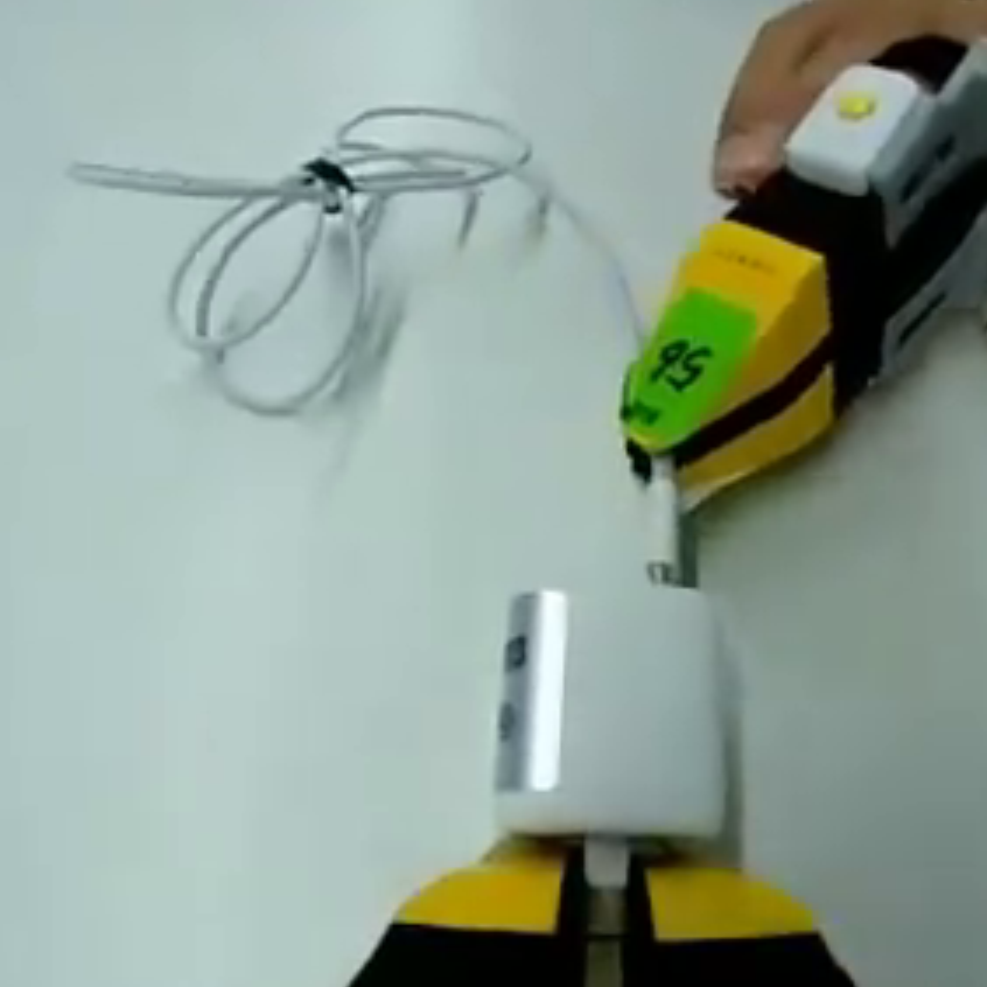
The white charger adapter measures 3.4 centimeters across.
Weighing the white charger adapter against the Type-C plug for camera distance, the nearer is the white charger adapter.
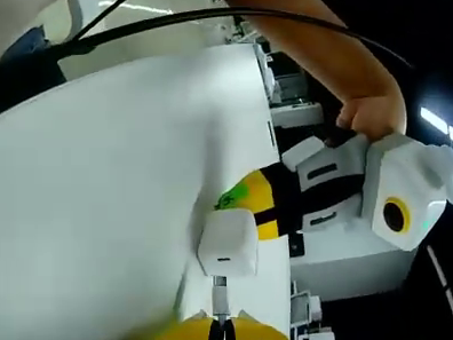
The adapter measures 3.7 centimeters across.
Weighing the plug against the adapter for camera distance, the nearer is the plug.
